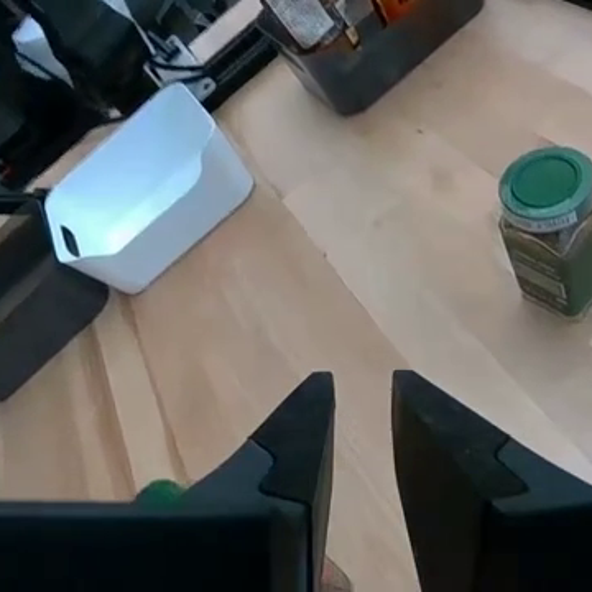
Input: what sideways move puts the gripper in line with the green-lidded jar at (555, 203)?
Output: right 4.1 inches
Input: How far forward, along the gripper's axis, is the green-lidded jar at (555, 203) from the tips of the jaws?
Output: roughly 6.1 inches
